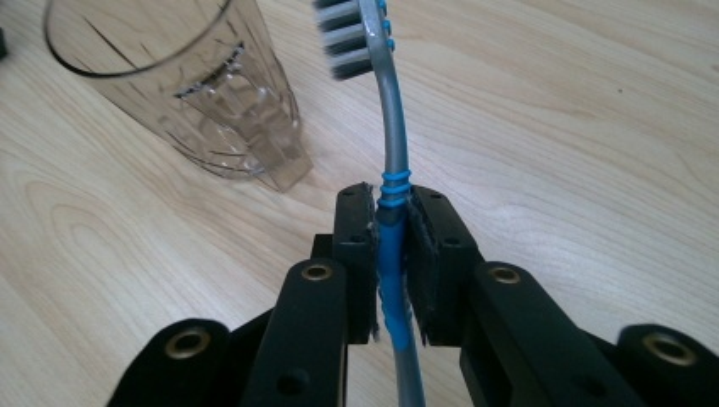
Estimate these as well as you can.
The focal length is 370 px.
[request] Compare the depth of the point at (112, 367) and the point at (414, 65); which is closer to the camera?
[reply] The point at (112, 367)
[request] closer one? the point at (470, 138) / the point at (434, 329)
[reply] The point at (434, 329)
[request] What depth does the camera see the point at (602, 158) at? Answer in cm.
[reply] About 19.7 cm
